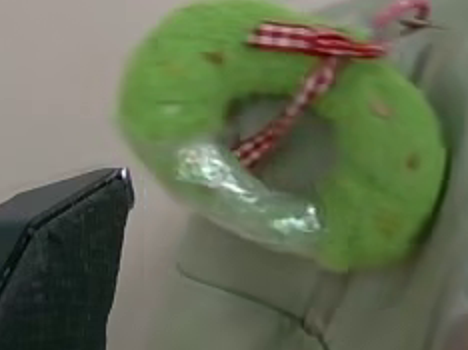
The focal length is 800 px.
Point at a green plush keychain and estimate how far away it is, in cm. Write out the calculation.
Pixel: (223, 53)
Edges: (124, 133), (440, 136)
Span in the image = sqrt((440 - 124)^2 + (136 - 133)^2) = 316 px
Actual span ≈ 7.5 cm
Distance = focal length * actual span / span in the image = 800 * 7.5 / 316 = 19.0 cm
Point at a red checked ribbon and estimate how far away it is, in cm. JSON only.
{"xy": [277, 37], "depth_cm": 18.8}
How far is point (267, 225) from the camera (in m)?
0.193
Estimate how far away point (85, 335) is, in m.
0.085
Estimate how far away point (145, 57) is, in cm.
18.6
